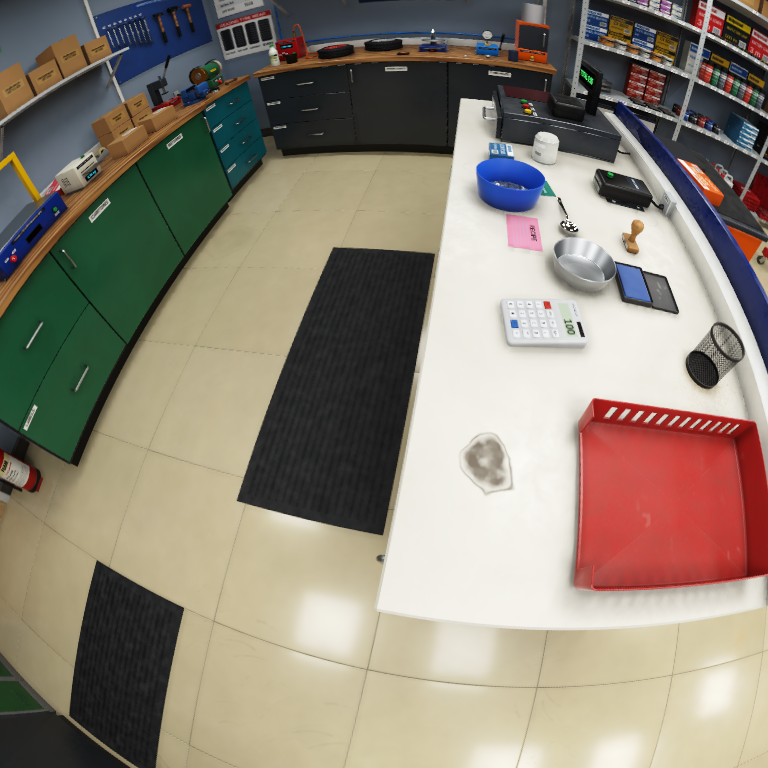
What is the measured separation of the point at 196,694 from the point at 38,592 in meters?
1.08

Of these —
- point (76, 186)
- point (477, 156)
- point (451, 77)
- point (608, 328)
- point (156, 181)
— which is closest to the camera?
point (608, 328)

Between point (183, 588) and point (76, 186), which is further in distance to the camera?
point (76, 186)

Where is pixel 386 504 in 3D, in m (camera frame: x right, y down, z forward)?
(0.009, 0.443, 1.330)

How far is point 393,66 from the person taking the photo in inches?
79.90

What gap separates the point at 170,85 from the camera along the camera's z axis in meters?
2.05

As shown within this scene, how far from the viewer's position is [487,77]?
196.9 cm

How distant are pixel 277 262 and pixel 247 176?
133.4 cm

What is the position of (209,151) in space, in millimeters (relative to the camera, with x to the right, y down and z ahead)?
(-1187, -1581, 2017)

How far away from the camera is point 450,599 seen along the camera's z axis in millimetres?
406

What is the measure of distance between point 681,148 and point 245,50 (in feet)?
12.08

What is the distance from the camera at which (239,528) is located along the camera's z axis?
1.31 m

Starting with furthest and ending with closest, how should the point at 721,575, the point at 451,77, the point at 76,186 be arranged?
1. the point at 451,77
2. the point at 76,186
3. the point at 721,575

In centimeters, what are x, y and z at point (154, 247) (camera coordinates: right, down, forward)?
(-132.9, -79.0, 179.0)

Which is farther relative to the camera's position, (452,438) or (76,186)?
(76,186)

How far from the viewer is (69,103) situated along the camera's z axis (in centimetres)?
128.2

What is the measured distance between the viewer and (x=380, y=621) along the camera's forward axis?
3.654 ft

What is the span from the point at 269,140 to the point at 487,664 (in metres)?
4.43

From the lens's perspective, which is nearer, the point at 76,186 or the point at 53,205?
the point at 53,205

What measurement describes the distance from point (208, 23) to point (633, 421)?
4313mm

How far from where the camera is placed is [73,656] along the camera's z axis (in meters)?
0.98

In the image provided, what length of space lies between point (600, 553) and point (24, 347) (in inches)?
76.82

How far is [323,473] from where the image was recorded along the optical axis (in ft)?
4.62
